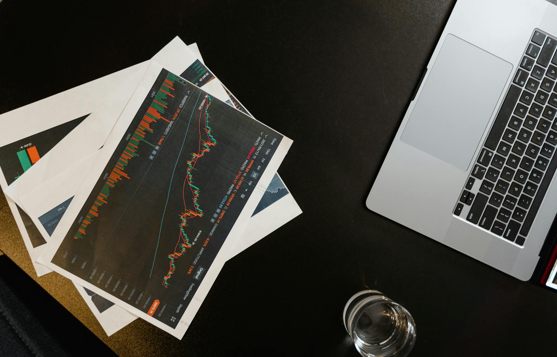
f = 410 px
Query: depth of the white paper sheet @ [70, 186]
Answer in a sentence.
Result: The white paper sheet @ [70, 186] is at a depth of 21.6 inches.
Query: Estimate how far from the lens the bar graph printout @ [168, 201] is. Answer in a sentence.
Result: From the viewpoint of this photo, the bar graph printout @ [168, 201] is 21.8 inches away.
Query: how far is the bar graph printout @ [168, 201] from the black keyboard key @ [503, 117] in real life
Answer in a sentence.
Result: The straight-line distance between the black keyboard key @ [503, 117] and the bar graph printout @ [168, 201] is 18.1 inches.
